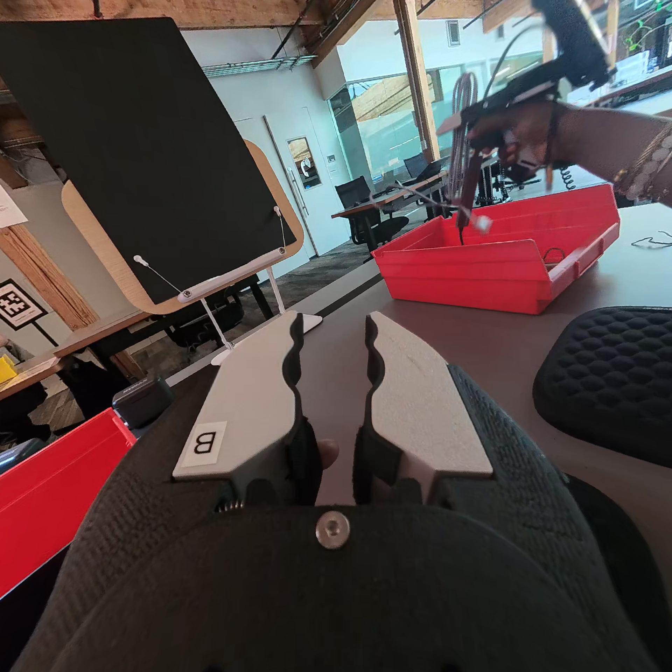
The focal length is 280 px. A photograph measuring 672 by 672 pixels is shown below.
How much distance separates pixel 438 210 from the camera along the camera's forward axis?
3.119m

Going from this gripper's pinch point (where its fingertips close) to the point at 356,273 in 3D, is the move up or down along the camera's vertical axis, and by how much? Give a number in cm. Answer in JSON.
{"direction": "up", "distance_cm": 17.8}

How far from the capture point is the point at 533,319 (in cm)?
35.3

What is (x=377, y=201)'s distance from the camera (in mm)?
2353

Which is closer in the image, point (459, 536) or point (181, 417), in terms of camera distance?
point (459, 536)

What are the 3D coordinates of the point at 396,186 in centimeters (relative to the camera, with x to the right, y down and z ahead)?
(56.8, -140.8, 265.4)

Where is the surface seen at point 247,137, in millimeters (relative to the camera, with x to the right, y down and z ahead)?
(-1404, -3148, 4461)

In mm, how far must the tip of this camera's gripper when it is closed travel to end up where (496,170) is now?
4921

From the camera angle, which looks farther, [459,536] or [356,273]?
[356,273]

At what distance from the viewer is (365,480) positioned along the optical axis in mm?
241

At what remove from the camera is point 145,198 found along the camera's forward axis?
1.503ft

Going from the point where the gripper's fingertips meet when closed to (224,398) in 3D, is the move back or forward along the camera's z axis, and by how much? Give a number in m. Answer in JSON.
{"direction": "back", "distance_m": 0.063}

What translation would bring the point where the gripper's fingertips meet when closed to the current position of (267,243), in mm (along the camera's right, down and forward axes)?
(-131, -171, 404)

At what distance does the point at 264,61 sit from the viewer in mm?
4077

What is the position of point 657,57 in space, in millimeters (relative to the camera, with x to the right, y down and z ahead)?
(3953, -3423, 3470)

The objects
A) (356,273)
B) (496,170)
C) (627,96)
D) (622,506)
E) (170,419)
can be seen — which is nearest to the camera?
(170,419)

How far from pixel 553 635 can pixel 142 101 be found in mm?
705

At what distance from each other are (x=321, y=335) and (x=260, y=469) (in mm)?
475

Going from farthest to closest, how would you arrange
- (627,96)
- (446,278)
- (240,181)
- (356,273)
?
(627,96), (356,273), (240,181), (446,278)

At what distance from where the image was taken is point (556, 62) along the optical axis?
0.972ft

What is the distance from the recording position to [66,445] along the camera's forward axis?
0.280m

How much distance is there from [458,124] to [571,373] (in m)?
0.348

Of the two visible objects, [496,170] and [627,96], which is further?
[496,170]

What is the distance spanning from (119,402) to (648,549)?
0.579m

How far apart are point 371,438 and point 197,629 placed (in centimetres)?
4.5

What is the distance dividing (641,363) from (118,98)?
75.5 cm

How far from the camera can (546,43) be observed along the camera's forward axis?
447.6 cm
